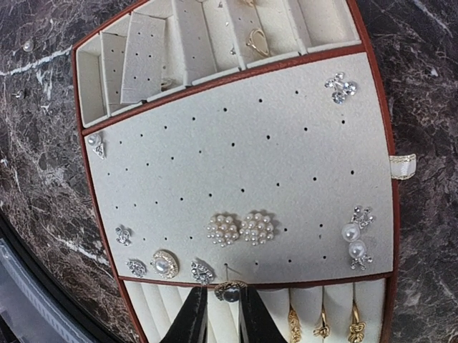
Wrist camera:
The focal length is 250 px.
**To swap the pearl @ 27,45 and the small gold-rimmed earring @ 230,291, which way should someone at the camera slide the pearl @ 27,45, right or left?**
Right.

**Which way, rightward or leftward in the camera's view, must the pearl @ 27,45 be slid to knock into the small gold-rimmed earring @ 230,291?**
Rightward.

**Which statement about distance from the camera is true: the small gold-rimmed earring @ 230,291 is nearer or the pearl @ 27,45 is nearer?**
The small gold-rimmed earring is nearer.

